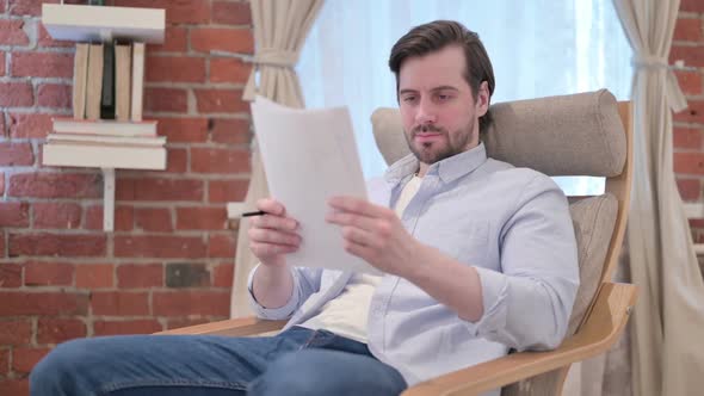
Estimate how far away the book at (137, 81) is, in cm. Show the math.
Edge pixels: (138, 42), (136, 121)
Real size ≈ 21.6 cm
Apparent size = √((138 - 136)² + (121 - 42)²) = 79 px
Focal length ≈ 770 px
Distance = focal length · real size / apparent size = 770 · 21.6 / 79 = 210.5 cm
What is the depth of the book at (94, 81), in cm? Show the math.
Edge pixels: (96, 44), (92, 119)
Real size ≈ 20.4 cm
Apparent size = √((96 - 92)² + (119 - 44)²) = 75 px
Distance = focal length · real size / apparent size = 770 · 20.4 / 75 = 209.4 cm
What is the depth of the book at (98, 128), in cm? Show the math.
Edge pixels: (52, 126), (157, 129)
Real size ≈ 28.2 cm
Apparent size = √((157 - 52)² + (129 - 126)²) = 105 px
Distance = focal length · real size / apparent size = 770 · 28.2 / 105 = 206.8 cm
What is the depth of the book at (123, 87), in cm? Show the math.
Edge pixels: (123, 44), (123, 121)
Real size ≈ 20.8 cm
Apparent size = 121 - 44 = 77 px
Distance = focal length · real size / apparent size = 770 · 20.8 / 77 = 208.0 cm
